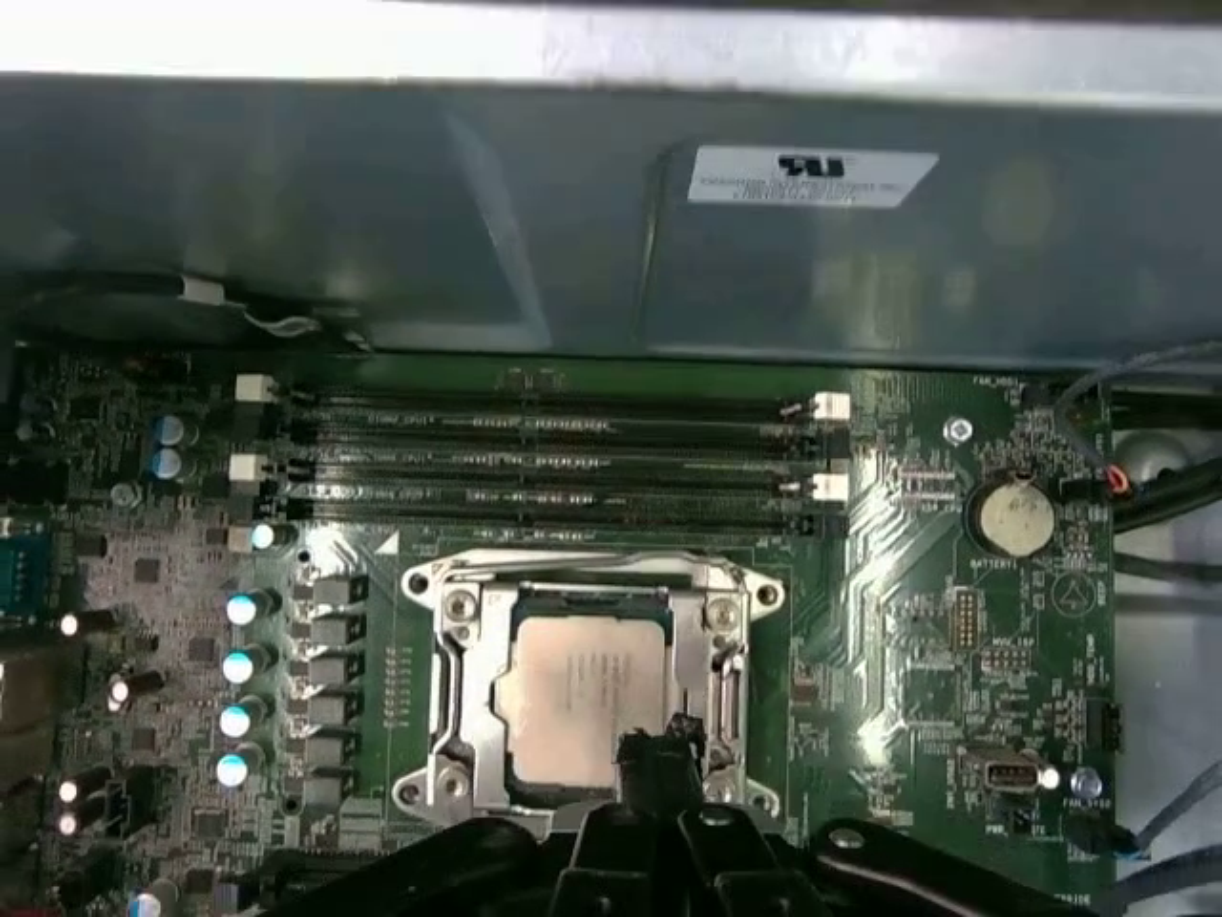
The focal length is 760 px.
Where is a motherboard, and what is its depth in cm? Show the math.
Pixel: (281, 564)
Opposite edges: (557, 808), (563, 359)
Span in pixels = √((563 - 557)² + (808 - 359)²) = 449 px
Actual span ≈ 12.0 cm
Depth = focal length × actual span / span in pixels = 760 × 12.0 / 449 = 20.3 cm
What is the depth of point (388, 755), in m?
0.203
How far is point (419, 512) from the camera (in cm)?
20.7
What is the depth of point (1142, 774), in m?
0.218
